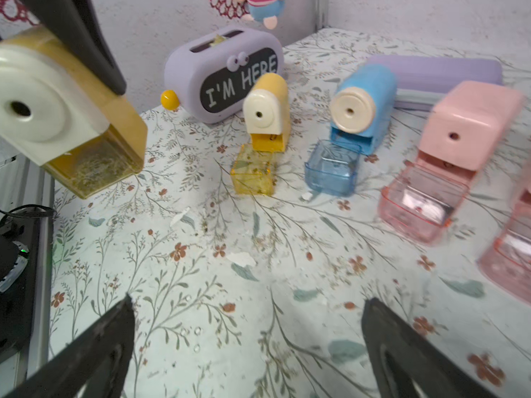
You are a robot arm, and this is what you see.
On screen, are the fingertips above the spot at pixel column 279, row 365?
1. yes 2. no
1.

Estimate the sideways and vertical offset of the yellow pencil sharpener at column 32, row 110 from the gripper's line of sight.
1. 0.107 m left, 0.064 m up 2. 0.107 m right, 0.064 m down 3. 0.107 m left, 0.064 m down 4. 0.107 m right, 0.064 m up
1.

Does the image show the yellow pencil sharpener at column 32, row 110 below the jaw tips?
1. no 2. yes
1.

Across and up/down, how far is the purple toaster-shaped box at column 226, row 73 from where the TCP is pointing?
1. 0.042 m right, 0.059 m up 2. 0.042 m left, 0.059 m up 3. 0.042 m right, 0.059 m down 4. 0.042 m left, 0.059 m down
2.

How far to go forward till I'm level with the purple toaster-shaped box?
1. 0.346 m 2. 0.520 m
1.

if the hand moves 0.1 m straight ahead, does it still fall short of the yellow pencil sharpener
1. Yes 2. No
2.

